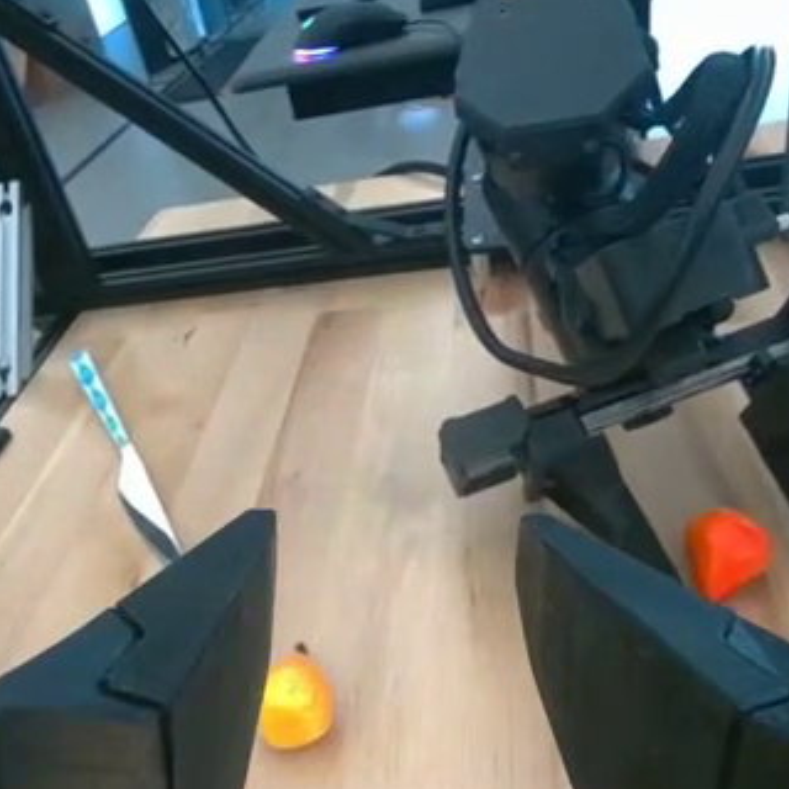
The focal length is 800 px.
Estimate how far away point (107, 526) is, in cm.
40.4
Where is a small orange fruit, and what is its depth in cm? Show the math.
Location: (297, 703)
Edge pixels: (295, 654), (295, 748)
Apparent size = 748 - 654 = 94 px
Actual size: about 3.1 cm
Distance = focal length * actual size / apparent size = 800 * 3.1 / 94 = 26.4 cm
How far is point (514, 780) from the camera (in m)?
0.26
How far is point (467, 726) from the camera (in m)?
0.28
